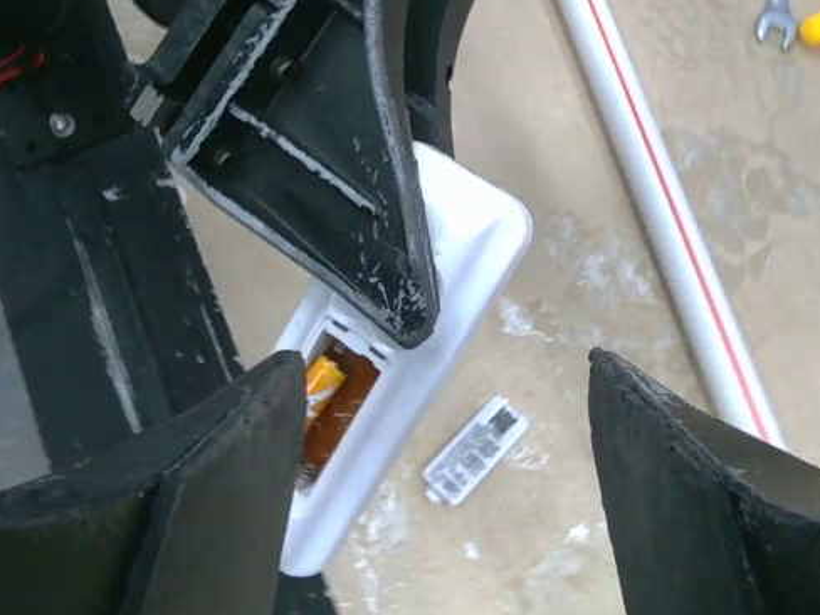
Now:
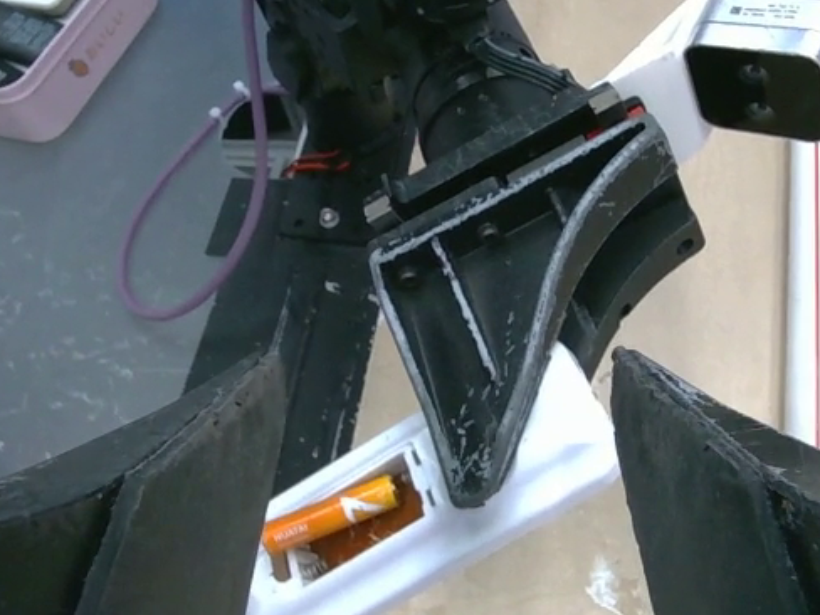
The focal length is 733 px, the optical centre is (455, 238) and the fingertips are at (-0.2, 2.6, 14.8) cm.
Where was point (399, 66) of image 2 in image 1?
out of view
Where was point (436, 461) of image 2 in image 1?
[364, 319]
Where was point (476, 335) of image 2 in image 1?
[333, 180]
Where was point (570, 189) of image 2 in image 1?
out of view
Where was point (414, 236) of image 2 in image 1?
[206, 114]
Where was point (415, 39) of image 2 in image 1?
out of view
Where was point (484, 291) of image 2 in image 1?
[314, 131]
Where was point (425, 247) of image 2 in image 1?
[227, 119]
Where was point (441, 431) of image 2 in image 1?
[353, 290]
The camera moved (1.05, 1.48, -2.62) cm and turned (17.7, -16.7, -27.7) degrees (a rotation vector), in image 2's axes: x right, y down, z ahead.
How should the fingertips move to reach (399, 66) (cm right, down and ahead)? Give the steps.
Match in image 1: out of view, so can't triangulate
Estimated depth ≈ 31.1 cm
Right of the camera = (x − centre x) × depth / focal length = (399 − 455) × 31.1 / 733 = -2.4 cm
Down from the camera = (y − centre y) × depth / focal length = (66 − 238) × 31.1 / 733 = -7.3 cm
From the fingertips = (right, down, depth) − fingertips = (-2.4, -7.3, 31.1) − (-0.2, 2.6, 14.8) = (-2.2, -9.9, 16.3) cm
Between the fingers? no
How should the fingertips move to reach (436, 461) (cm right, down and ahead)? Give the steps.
Match in image 1: (364, 319)
Lens distortion: small
Corrected for the turn = (364, 319) rotated by (-17.7, 16.7, 27.7) degrees = (486, 552)
Parallax in y = 552 − 461 = 91 px
Pixels from centre = 552 − 238 = 314 px
Depth = (focal length × move down − pixels from centre × move ahead) / parallax = (733 × 1.48 − 314 × (-2.62)) / 91 = (1084.84 − (-822.68)) / 91 = 1907.52 / 91 = 21.0 cm
Right of the camera = (x − centre x) × depth / focal length = (436 − 455) × 21.0 / 733 = -0.5 cm
Down from the camera = (y − centre y) × depth / focal length = (461 − 238) × 21.0 / 733 = 6.4 cm
From the fingertips = (right, down, depth) − fingertips = (-0.5, 6.4, 21.0) − (-0.2, 2.6, 14.8) = (-0.3, 3.8, 6.2) cm
Between the fingers? no
